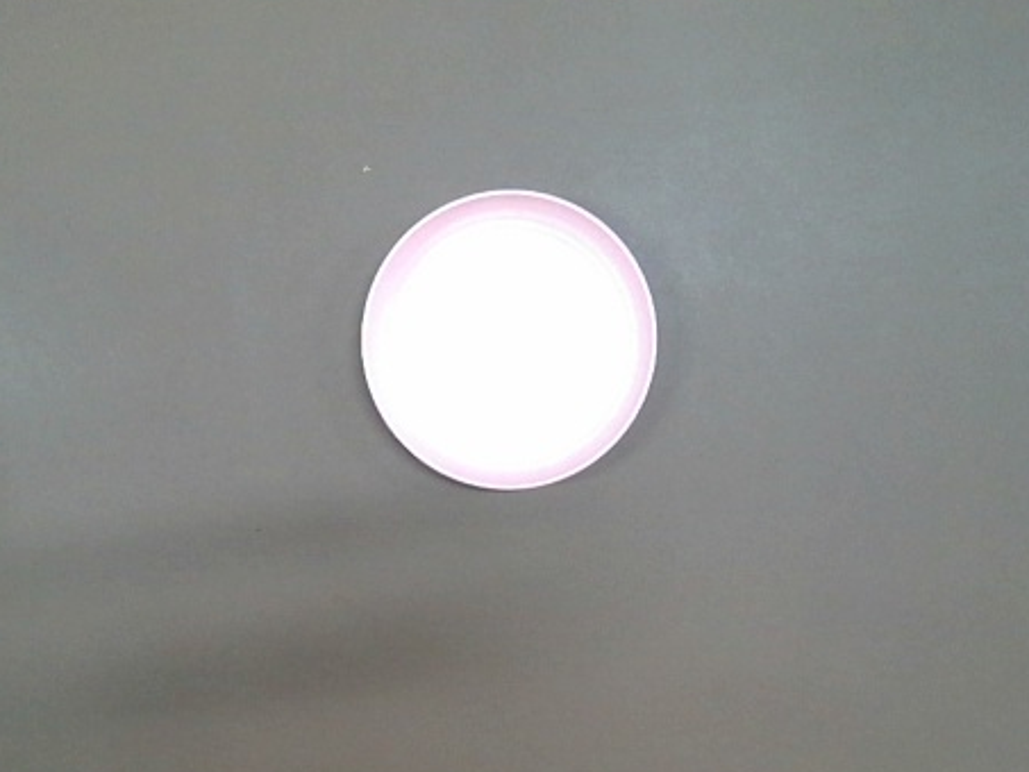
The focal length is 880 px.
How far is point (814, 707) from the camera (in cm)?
65.6
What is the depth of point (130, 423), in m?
0.63
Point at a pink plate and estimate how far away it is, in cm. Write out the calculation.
Pixel: (509, 341)
Opposite edges: (509, 191), (509, 489)
Size in pixels = 489 - 191 = 298 px
Real size ~ 19.8 cm
Distance = focal length * real size / size in pixels = 880 * 19.8 / 298 = 58.5 cm
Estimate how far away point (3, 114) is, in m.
0.59
